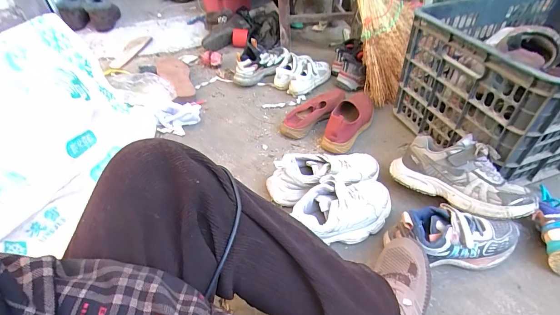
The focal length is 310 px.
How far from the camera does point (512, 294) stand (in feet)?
1.604

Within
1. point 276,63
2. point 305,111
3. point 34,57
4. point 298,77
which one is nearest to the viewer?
point 34,57

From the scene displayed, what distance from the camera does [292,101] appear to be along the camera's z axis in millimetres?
945

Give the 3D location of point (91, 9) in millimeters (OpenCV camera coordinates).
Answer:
(-750, -587, 1216)

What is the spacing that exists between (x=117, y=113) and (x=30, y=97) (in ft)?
0.646

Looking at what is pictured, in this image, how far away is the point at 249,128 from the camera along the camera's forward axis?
0.854 m

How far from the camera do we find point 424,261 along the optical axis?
467 mm

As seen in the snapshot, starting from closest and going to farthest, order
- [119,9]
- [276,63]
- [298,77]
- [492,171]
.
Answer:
[492,171], [298,77], [276,63], [119,9]

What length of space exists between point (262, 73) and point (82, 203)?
0.681 m

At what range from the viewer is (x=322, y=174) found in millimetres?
587

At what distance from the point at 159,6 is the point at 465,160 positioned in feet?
4.837

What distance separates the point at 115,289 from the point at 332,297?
223 millimetres

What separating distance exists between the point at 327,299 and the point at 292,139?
1.636 feet

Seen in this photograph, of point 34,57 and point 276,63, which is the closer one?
point 34,57

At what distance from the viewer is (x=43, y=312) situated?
8.12 inches

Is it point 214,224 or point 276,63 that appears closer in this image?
point 214,224

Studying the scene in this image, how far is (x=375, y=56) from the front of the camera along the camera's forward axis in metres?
0.864

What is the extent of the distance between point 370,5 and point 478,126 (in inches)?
19.31

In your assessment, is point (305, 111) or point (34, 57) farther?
point (305, 111)

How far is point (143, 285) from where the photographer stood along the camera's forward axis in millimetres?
257

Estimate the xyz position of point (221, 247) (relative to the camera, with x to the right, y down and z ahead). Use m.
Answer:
(-0.064, 0.098, 0.334)

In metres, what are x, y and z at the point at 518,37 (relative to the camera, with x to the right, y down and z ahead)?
(0.427, -0.215, 0.547)

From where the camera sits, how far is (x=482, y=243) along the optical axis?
0.509 meters
